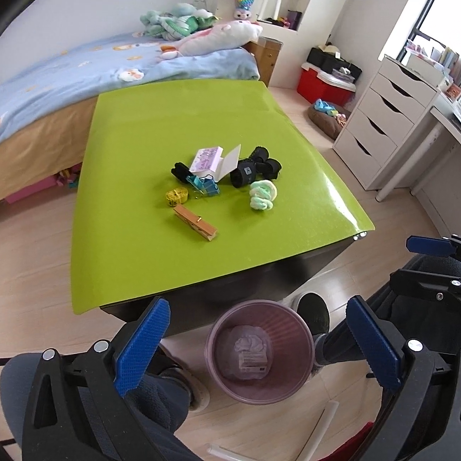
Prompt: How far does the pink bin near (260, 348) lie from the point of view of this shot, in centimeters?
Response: Around 52.4 centimeters.

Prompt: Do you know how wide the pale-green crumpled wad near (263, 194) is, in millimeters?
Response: Around 37 millimeters.

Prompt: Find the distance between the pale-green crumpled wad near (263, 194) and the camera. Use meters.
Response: Around 0.281 meters.

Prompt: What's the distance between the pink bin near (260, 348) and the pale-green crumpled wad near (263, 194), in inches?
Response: Around 16.6 inches.

